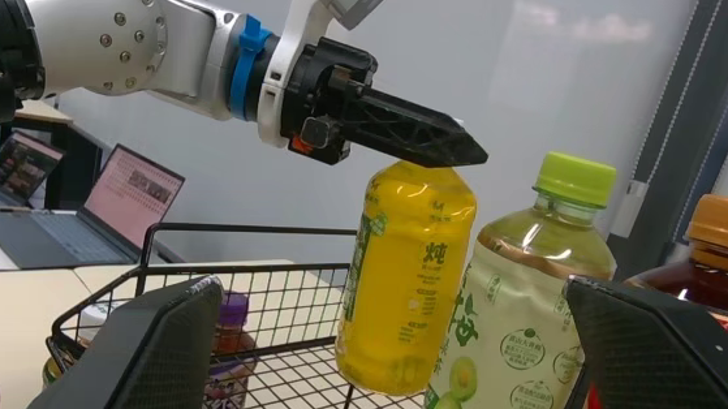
In inches, what is the displacement from the camera's optical center to the laptop? Use the axes x right, y up, z backward. Answer: [-20.2, 4.7, -45.9]
